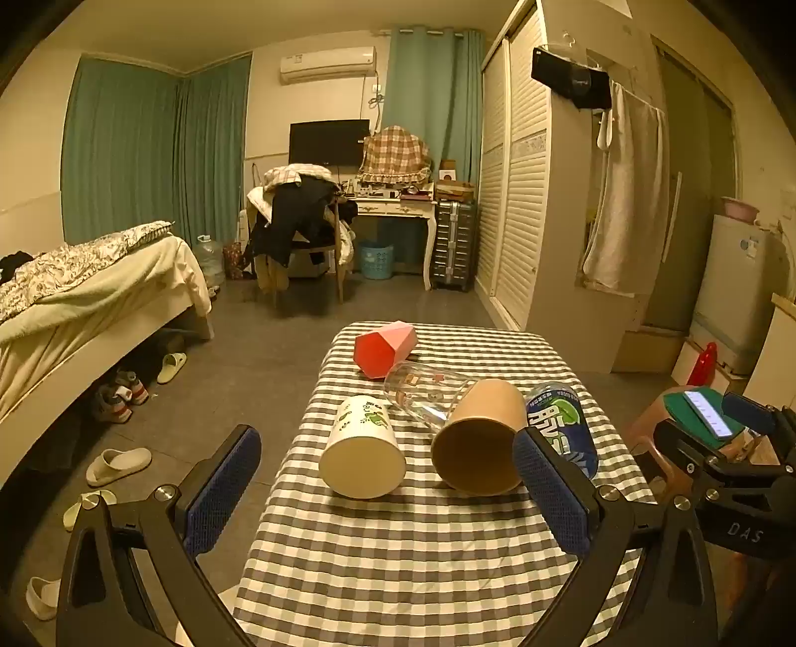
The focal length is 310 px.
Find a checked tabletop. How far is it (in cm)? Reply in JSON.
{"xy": [408, 562], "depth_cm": 18.7}
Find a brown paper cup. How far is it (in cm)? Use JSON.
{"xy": [480, 438], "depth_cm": 28.6}
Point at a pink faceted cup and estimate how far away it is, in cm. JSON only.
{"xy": [384, 347], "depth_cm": 39.0}
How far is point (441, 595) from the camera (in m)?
0.16
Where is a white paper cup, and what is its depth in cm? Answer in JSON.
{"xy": [362, 448], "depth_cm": 22.4}
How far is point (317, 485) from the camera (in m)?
0.25
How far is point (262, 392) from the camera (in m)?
1.16
